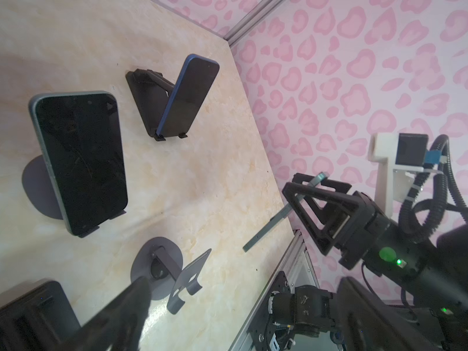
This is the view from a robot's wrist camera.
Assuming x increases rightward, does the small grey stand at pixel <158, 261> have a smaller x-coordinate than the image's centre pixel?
Yes.

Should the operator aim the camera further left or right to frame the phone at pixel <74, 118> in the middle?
Left.

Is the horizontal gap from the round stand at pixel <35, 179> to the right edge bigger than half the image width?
Yes.

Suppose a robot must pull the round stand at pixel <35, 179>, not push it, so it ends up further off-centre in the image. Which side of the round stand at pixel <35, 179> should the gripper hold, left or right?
Left.

